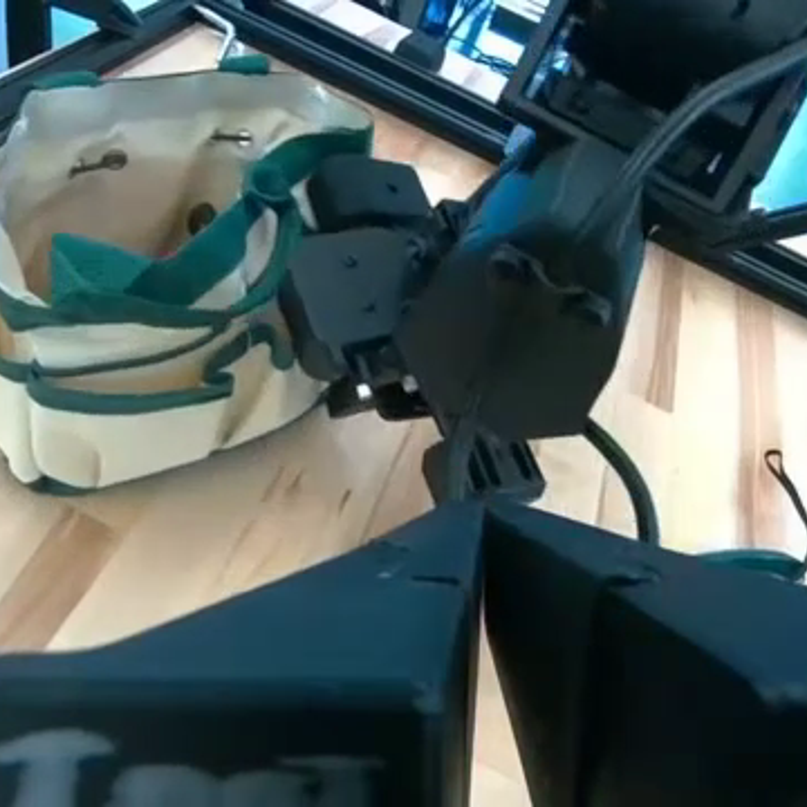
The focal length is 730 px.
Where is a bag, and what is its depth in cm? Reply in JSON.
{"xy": [104, 362], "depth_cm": 26.7}
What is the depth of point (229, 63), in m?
0.333
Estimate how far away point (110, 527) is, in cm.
32.9
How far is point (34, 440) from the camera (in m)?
0.285
